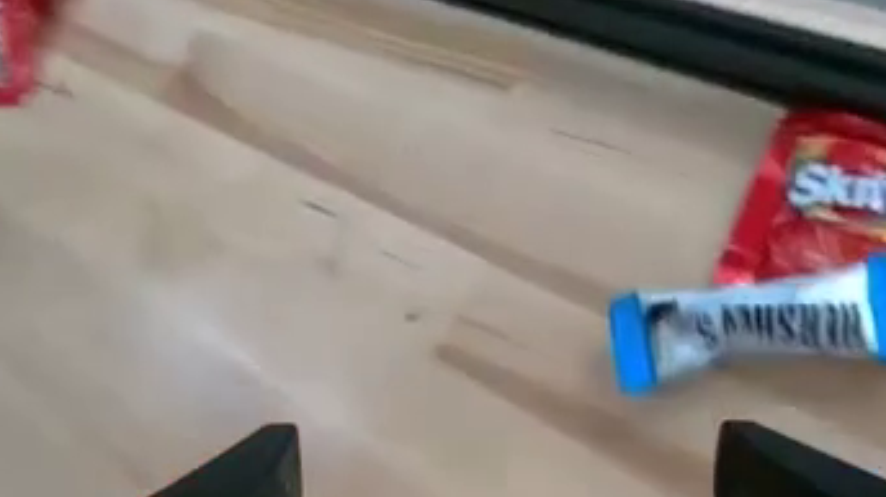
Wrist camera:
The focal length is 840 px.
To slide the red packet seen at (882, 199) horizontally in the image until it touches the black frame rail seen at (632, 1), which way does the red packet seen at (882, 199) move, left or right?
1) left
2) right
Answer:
1
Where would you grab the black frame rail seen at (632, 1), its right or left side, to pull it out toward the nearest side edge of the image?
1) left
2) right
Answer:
2
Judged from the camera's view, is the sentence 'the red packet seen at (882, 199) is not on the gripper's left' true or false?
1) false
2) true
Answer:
2
